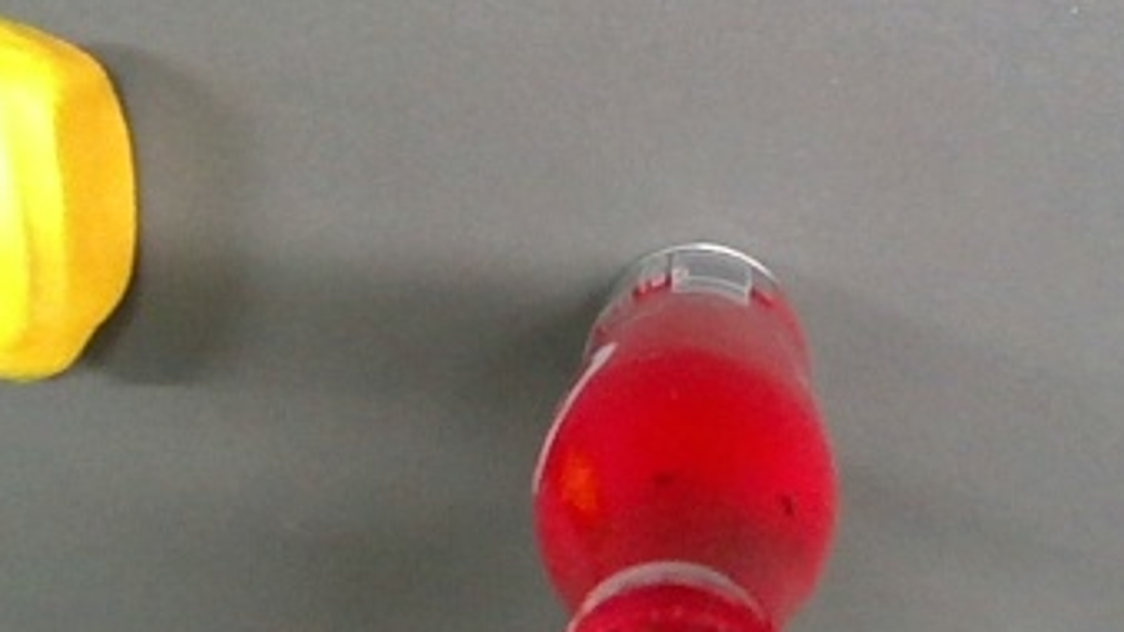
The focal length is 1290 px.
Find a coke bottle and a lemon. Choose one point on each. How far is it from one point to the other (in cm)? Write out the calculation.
Coke bottle: at (690, 500), depth ≈ 17.3 cm
Lemon: at (8, 201), depth ≈ 26.7 cm
Difference in the image plane ≈ 15.1 cm
Depth difference = 26.7 - 17.3 = 9.4 cm
Straight-line distance = sqrt(difference in the image plane^2 + depth difference^2) = sqrt(15.1^2 + 9.4^2) = 17.8 cm
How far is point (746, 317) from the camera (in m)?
0.25
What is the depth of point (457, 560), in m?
0.32
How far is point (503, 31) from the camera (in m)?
0.30
